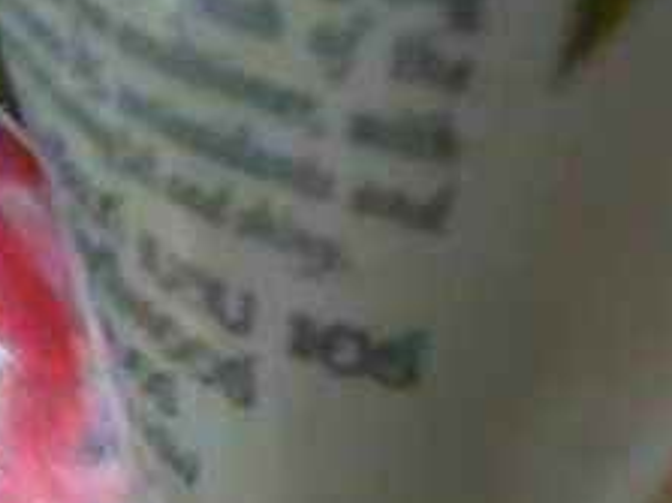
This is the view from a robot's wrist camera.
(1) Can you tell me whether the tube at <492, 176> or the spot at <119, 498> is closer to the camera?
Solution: tube at <492, 176>
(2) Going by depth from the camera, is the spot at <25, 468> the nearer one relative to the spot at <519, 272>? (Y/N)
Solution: N
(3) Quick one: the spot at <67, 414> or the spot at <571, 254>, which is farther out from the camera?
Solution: spot at <67, 414>
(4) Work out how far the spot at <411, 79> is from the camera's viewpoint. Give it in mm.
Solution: 43
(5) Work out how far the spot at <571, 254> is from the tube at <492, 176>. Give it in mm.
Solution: 6
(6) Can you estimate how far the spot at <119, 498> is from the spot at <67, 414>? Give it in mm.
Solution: 23
